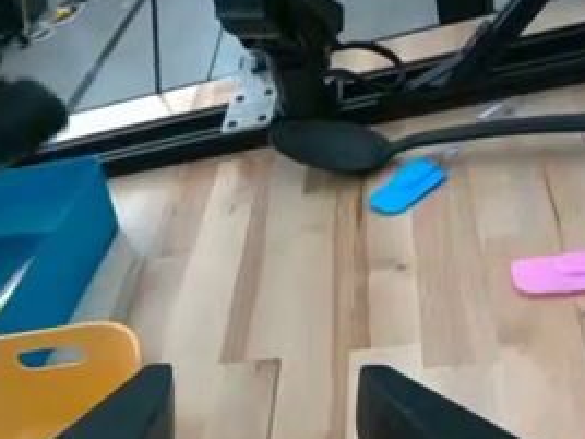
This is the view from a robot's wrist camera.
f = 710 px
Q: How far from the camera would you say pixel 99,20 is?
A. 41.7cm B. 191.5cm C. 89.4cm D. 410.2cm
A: D.
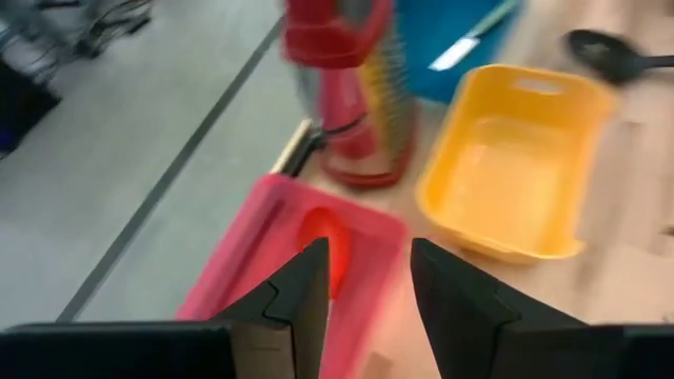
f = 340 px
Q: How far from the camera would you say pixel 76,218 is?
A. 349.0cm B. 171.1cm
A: B.
